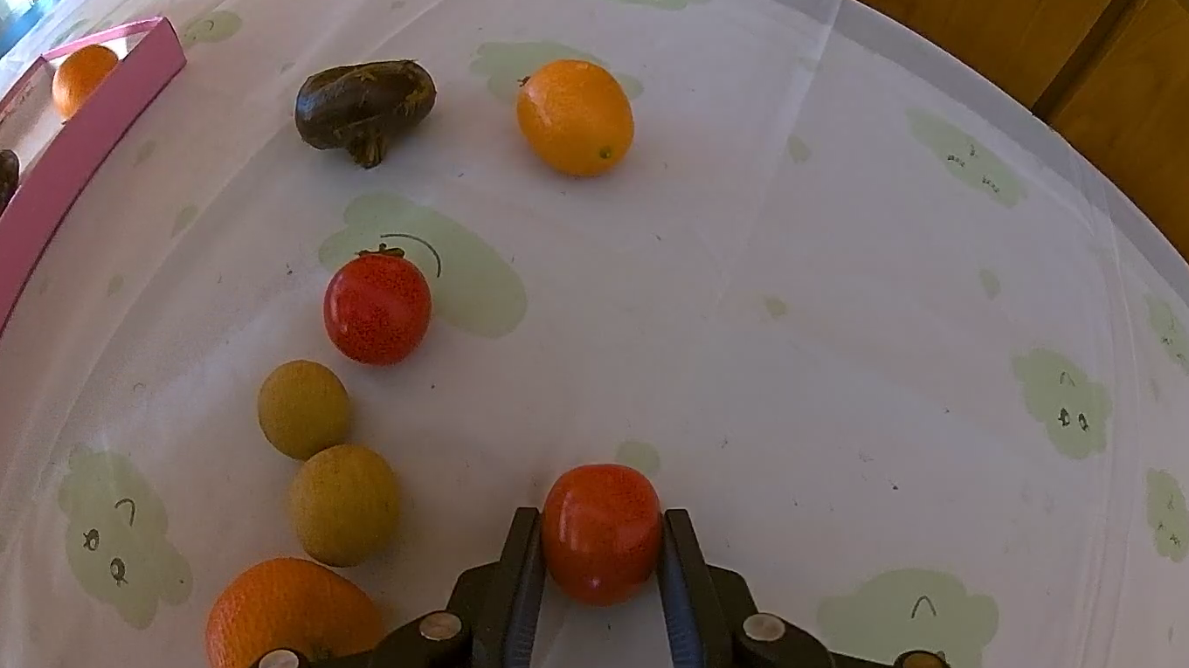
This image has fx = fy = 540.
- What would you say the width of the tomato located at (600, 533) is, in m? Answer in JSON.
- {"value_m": 0.025}
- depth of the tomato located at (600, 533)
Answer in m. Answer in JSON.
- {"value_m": 0.104}
